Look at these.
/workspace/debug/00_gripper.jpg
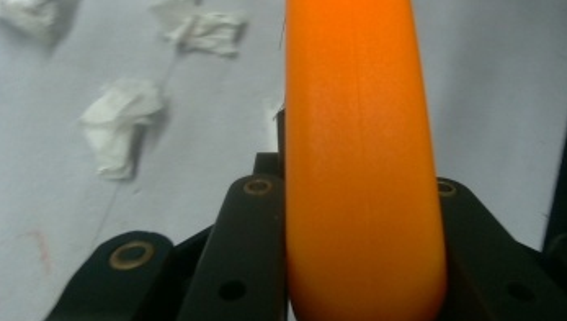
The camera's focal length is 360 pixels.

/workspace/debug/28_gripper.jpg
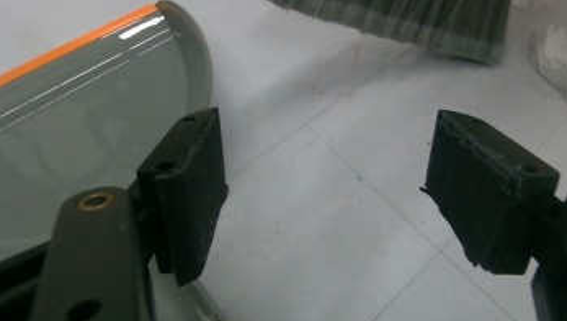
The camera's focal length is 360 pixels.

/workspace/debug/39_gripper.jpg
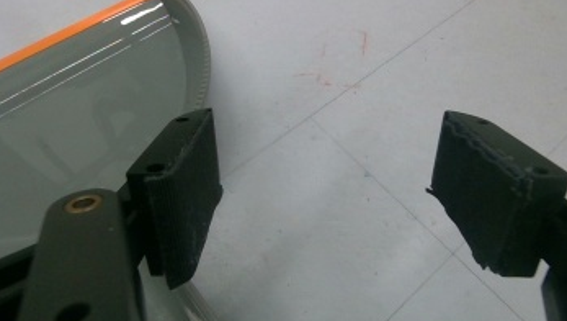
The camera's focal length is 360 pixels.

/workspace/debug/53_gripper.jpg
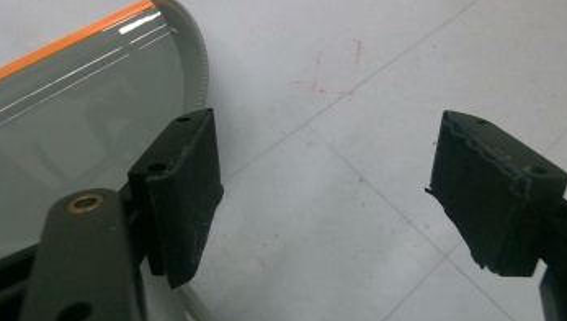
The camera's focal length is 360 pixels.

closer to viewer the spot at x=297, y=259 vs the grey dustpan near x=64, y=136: The spot at x=297, y=259
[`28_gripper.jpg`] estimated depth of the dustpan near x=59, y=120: 204 mm
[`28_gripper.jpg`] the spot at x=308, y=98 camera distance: 203 mm
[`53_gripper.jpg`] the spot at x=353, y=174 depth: 170 mm
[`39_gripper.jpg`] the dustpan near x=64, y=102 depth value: 198 mm
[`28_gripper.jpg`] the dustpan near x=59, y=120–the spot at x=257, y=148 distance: 113 mm
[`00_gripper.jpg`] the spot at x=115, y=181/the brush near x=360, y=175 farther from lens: The spot at x=115, y=181
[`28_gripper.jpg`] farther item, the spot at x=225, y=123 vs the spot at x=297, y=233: The spot at x=225, y=123
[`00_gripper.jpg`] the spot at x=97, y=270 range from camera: 62 mm
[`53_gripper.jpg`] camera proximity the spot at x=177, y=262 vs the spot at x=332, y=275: The spot at x=177, y=262
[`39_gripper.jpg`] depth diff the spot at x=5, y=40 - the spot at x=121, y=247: 160 mm
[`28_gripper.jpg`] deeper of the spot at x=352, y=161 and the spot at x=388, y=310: The spot at x=352, y=161
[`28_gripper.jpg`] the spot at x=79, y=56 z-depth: 224 mm
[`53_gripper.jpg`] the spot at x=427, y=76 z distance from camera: 197 mm
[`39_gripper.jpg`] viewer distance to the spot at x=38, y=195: 173 mm
